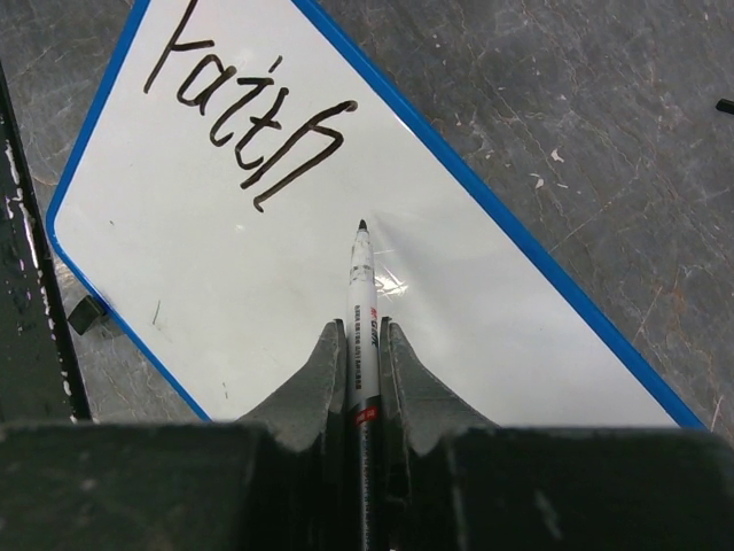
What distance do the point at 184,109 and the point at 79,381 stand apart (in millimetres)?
191

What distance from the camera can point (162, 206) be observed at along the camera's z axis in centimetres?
24.5

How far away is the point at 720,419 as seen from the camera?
34.8cm

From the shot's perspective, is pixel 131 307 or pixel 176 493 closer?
pixel 176 493

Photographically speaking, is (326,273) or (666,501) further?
(326,273)

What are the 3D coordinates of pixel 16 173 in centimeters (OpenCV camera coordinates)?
(-22.5, -6.5, 31.9)

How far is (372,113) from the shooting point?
0.186 metres

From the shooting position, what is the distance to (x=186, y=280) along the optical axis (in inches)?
10.04

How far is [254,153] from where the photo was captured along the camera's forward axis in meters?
0.213

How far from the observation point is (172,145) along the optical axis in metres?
0.230

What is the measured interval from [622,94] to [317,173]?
289 millimetres

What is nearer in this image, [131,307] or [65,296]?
[131,307]

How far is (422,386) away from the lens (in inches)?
3.63

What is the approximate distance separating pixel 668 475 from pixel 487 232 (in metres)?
0.156

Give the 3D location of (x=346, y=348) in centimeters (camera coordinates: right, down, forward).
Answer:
(-0.5, 1.7, 11.4)

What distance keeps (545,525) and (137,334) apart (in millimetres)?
295

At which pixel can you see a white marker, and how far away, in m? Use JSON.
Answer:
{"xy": [359, 301], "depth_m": 0.151}

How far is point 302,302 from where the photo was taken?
22.9cm
